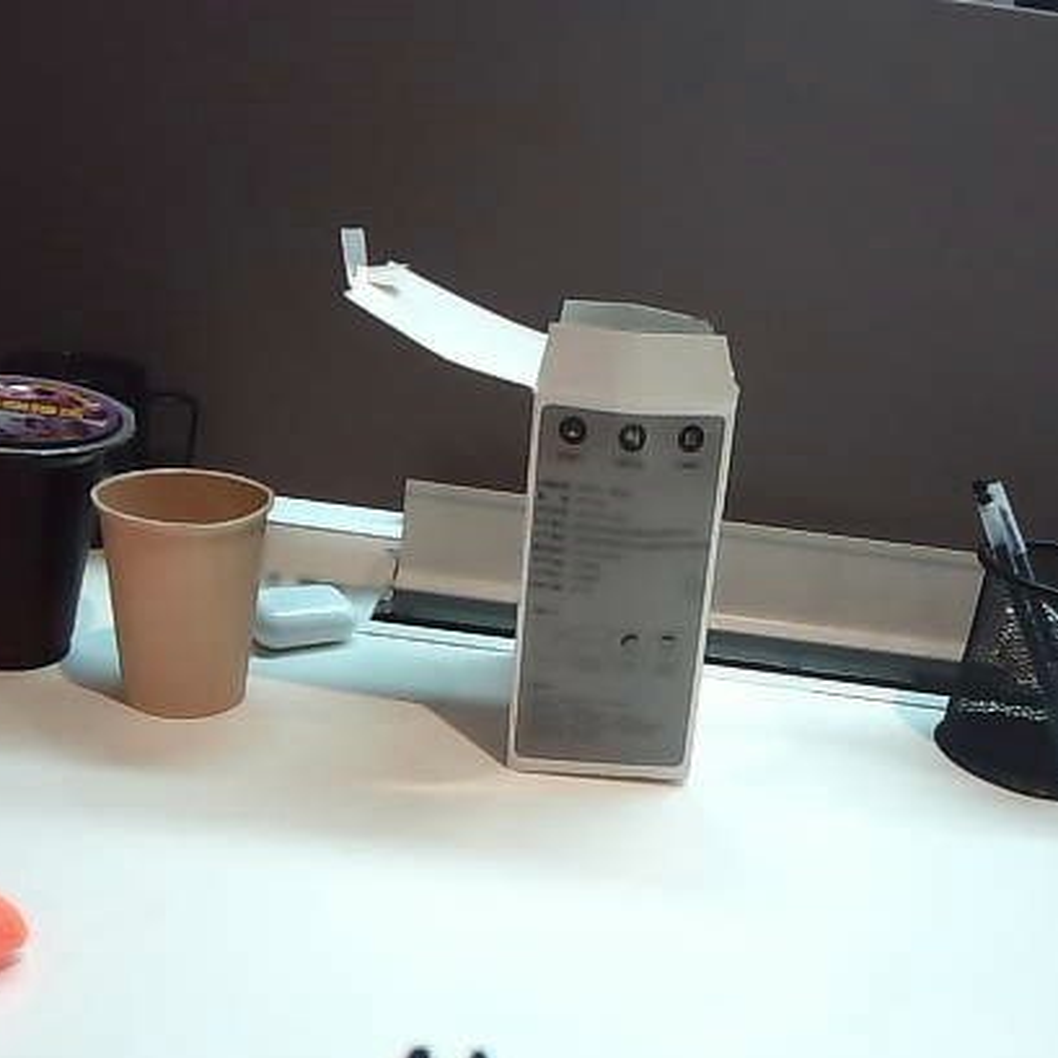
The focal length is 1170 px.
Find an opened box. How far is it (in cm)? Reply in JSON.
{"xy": [614, 544], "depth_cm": 46.6}
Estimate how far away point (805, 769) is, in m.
0.539
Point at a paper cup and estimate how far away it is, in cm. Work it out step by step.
Pixel: (182, 588)
Edge pixels: (183, 469), (183, 717)
Span in the image = 717 - 469 = 248 px
Actual span ≈ 11.1 cm
Distance = focal length × actual span / span in the image = 1170 × 11.1 / 248 = 52.4 cm
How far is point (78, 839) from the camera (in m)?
0.424
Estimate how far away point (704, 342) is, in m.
0.436
